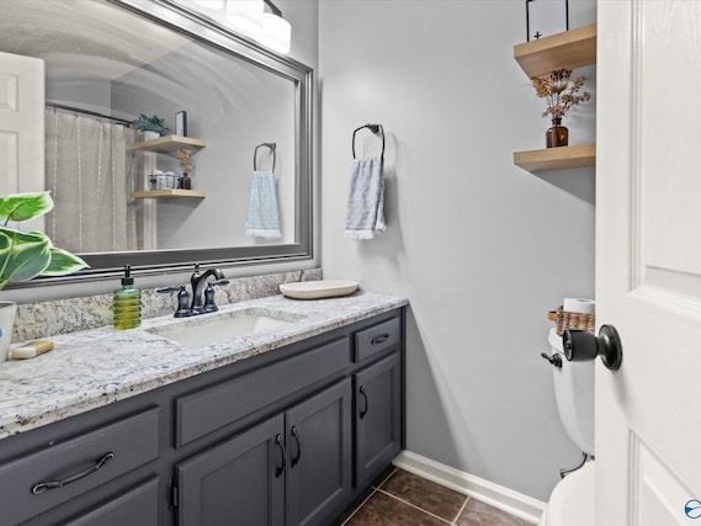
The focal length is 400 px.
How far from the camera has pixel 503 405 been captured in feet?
5.63

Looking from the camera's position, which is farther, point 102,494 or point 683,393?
point 102,494

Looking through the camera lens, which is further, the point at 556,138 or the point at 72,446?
the point at 556,138

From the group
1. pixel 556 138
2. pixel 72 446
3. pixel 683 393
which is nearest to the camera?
pixel 683 393

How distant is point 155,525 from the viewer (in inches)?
37.8

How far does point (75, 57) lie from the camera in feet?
4.54

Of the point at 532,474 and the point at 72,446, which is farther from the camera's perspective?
the point at 532,474

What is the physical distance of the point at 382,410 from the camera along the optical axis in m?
1.84

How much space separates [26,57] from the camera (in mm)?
1283

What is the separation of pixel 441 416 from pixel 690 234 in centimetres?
167

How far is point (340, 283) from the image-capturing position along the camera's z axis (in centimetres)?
210

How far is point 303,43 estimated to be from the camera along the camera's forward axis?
221cm

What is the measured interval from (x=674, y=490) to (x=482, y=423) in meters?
1.43

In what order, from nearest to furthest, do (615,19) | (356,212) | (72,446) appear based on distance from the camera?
(615,19) → (72,446) → (356,212)

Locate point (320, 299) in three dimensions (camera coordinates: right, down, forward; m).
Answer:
(-0.14, 0.18, 1.94)

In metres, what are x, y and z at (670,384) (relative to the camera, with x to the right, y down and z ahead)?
(0.37, 0.14, 0.44)

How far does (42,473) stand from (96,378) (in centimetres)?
19

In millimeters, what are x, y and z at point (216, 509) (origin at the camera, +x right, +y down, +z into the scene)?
(-366, 674, 1101)

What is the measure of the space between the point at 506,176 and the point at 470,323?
0.67m

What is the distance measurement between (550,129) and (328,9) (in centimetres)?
151

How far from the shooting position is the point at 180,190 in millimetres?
1691

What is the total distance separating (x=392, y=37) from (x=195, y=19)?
36.2 inches

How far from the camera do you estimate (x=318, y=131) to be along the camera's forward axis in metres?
2.31
